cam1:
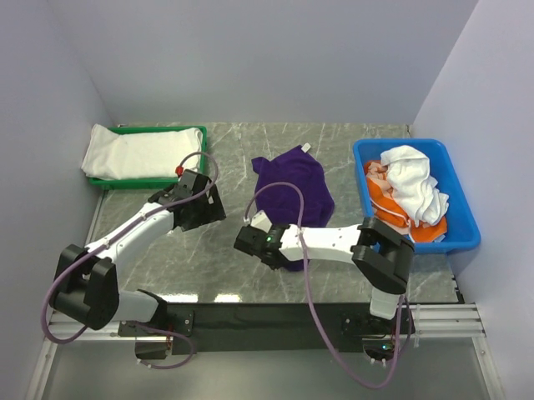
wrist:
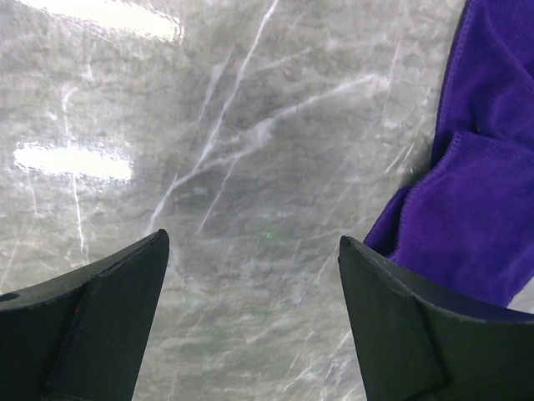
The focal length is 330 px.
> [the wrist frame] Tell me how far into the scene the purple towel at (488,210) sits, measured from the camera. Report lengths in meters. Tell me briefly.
Depth: 0.275 meters.
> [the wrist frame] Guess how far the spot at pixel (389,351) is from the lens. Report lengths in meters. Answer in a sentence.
I'd say 0.089 meters.
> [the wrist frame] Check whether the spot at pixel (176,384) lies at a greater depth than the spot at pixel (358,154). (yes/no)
yes
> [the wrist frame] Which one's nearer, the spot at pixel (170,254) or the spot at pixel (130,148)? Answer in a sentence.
The spot at pixel (130,148) is closer.
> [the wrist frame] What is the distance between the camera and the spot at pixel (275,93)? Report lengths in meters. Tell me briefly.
Somewhere near 0.201 meters.
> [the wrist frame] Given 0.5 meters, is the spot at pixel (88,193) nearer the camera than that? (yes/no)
yes
